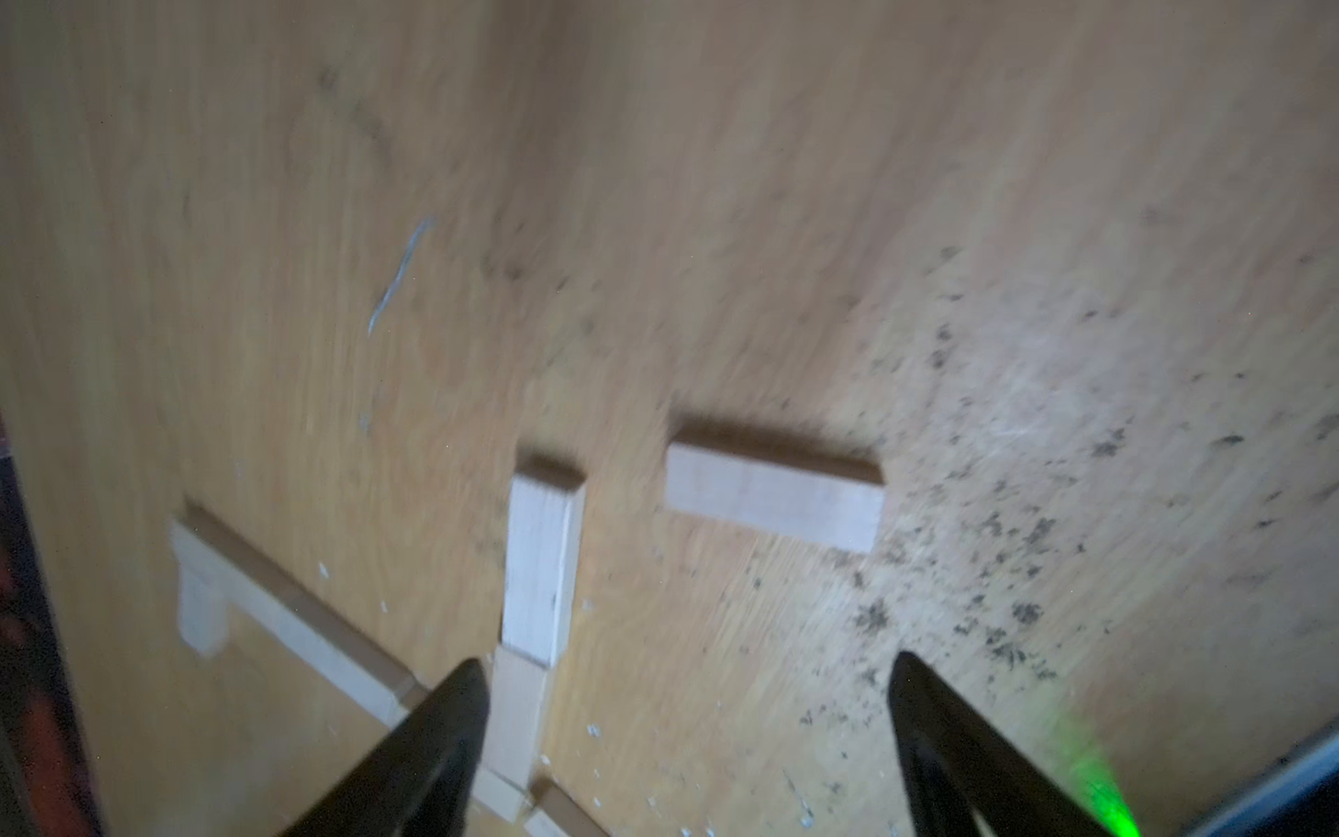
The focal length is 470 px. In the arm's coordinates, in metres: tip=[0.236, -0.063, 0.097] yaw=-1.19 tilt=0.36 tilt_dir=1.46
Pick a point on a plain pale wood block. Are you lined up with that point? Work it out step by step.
Plain pale wood block: pixel (816, 507)
Going straight down, the gripper lands at: (744, 509)
Gap right in the image ≈ 0.023 m
Gap up in the image ≈ 0.005 m
Image right, in the arm's axes = (cos(yaw), sin(yaw)) = (cos(-1.19), sin(-1.19)) = (0.372, -0.928)
Image up, in the arm's axes = (-sin(yaw), cos(yaw)) = (0.928, 0.372)
Move = gap right × image right + gap up × image up = 0.023 × (0.372, -0.928) + 0.005 × (0.928, 0.372) = (0.013, -0.019) m
Goal = tip + move = (0.236, -0.063) + (0.013, -0.019) = (0.249, -0.082) m
Length of the move = √(0.013² + (-0.019)²) = 0.023 m
Lined up (within 0.02 m)? 0.023 ≥ 0.02, so no
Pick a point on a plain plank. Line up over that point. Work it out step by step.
Plain plank: pixel (518, 690)
Going straight down, the gripper lands at: (744, 509)
Gap right in the image ≈ -0.109 m
Gap up in the image ≈ -0.115 m
Image right, in the arm's axes = (cos(yaw), sin(yaw)) = (cos(-1.19), sin(-1.19)) = (0.372, -0.928)
Image up, in the arm's axes = (-sin(yaw), cos(yaw)) = (0.928, 0.372)
Move = gap right × image right + gap up × image up = -0.109 × (0.372, -0.928) + (-0.115) × (0.928, 0.372) = (-0.147, 0.058) m
Goal = tip + move = (0.236, -0.063) + (-0.147, 0.058) = (0.089, -0.005) m
Length of the move = √((-0.147)² + 0.058²) = 0.158 m
Already lined up (within 0.02 m)? 0.158 ≥ 0.02, so no
